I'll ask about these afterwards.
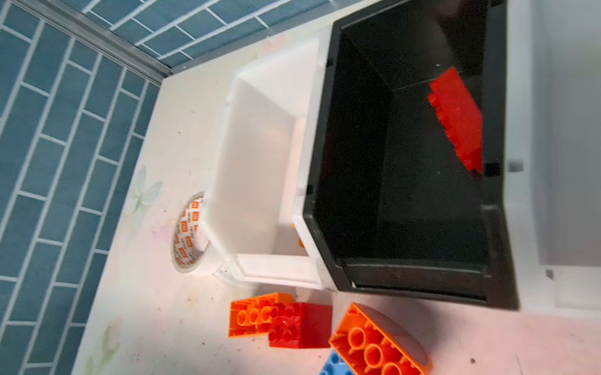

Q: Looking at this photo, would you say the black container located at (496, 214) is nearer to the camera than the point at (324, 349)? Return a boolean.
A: true
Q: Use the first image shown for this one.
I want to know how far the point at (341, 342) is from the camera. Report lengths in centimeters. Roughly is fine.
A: 23
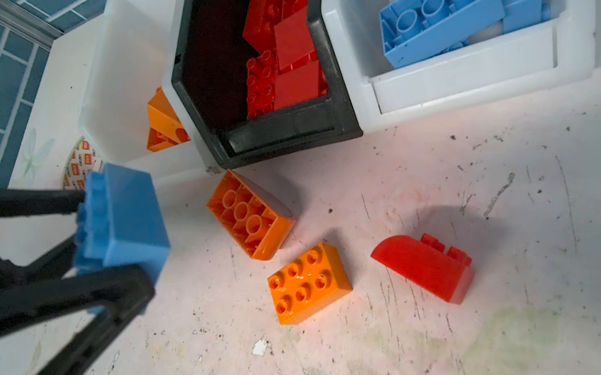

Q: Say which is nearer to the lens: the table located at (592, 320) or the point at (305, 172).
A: table located at (592, 320)
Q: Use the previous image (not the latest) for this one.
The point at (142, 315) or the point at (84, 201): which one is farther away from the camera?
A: point at (84, 201)
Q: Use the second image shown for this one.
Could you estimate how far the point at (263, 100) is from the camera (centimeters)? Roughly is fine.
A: 29
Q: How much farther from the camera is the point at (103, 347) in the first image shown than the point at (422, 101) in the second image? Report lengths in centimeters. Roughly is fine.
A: 34
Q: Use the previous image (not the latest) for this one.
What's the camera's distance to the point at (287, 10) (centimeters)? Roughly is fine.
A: 48
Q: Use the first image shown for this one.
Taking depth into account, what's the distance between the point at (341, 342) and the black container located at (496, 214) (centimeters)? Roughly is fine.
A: 13
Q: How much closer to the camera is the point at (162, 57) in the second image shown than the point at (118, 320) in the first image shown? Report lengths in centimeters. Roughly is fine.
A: 14
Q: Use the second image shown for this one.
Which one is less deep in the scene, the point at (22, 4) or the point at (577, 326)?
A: point at (577, 326)
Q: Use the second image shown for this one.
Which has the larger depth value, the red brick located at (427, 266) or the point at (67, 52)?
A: point at (67, 52)
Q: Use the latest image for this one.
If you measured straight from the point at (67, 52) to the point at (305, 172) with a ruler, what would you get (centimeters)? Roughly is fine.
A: 55
